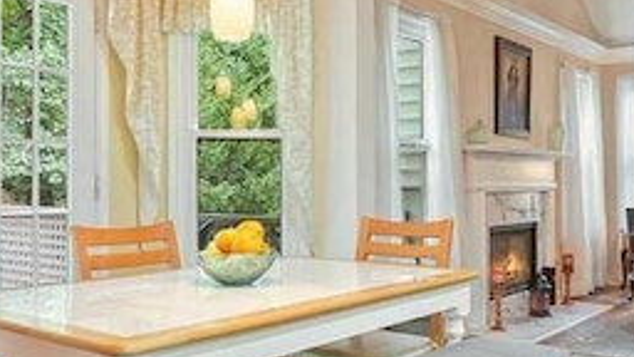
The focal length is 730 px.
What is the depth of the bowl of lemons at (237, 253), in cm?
221.9
